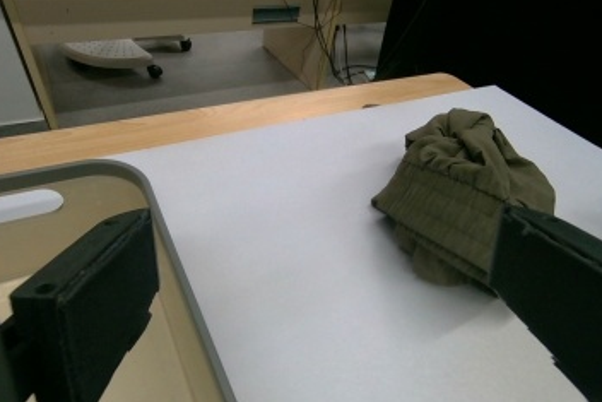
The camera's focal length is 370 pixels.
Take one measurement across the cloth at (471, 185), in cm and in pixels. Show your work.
Actual span: about 13.2 cm
Edges: (403, 250), (512, 148)
Span in pixels = sqrt((512 - 403)^2 + (250 - 148)^2) = 149 px
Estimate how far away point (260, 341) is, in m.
0.270
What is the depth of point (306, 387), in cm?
25.0
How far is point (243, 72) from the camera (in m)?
1.927
